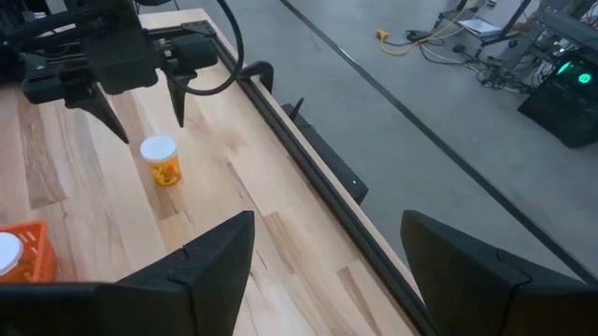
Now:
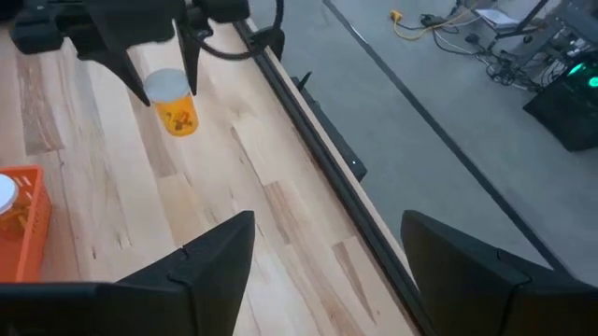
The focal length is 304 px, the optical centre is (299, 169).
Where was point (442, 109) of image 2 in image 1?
[437, 119]
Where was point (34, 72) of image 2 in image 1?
[36, 128]
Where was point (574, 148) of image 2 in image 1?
[573, 145]
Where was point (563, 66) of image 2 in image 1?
[551, 66]
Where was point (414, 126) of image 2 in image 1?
[411, 138]
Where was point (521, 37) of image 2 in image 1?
[506, 42]
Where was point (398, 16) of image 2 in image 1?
[384, 34]
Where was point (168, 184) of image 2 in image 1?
[170, 224]
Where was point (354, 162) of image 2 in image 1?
[355, 182]
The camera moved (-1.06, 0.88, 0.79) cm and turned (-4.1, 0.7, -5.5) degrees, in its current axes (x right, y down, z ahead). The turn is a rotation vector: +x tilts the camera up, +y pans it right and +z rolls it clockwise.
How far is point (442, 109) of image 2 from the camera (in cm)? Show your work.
Same point in image 1: (437, 119)
Lens distortion: small
Without the rotation = (437, 119) rotated by (4.1, -0.7, 5.5) degrees = (440, 110)
Shift in x = 440 − 442 = -2 px, too small to triangulate
Estimated depth ≈ 208.9 cm
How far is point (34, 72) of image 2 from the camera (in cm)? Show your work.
Same point in image 1: (36, 128)
Lens distortion: small
Without the rotation = (36, 128) rotated by (4.1, -0.7, 5.5) degrees = (32, 79)
Shift in y = 79 − 72 = 7 px, too small to triangulate
Estimated depth ≈ 44.7 cm
